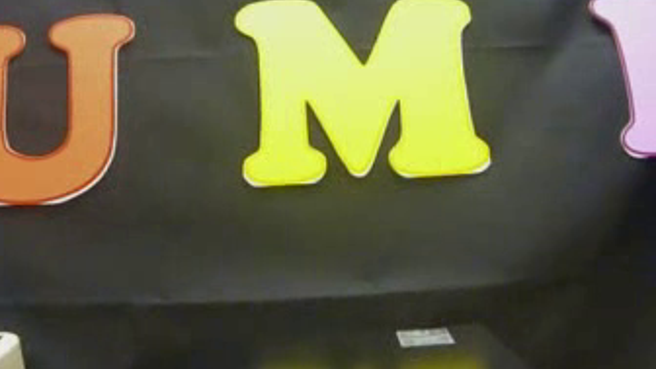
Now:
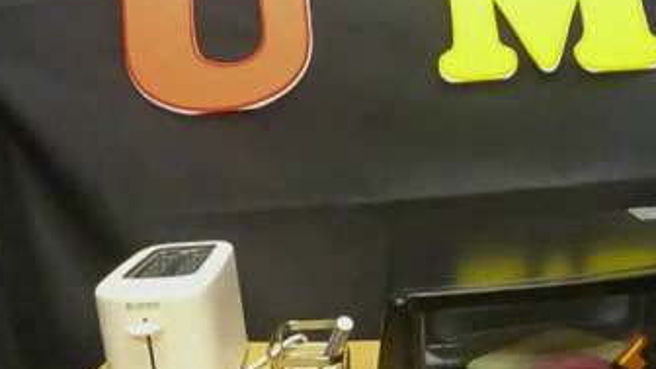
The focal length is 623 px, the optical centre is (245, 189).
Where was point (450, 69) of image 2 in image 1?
[253, 173]
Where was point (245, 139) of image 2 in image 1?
[45, 232]
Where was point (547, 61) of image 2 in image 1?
[358, 166]
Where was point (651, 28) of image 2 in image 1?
[476, 130]
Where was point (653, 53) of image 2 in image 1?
[475, 157]
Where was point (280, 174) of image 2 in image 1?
[77, 270]
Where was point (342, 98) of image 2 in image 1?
[145, 196]
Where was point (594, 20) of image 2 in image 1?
[414, 122]
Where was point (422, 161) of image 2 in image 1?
[216, 262]
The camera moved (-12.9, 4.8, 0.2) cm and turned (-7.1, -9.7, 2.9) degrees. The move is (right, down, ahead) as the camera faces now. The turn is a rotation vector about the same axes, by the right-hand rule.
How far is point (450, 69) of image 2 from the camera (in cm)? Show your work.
In image 1: (253, 173)
Lens distortion: too large to triangulate
Depth ≈ 76.3 cm
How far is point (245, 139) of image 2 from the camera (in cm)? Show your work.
In image 1: (45, 232)
Lens distortion: too large to triangulate
Depth ≈ 83.1 cm
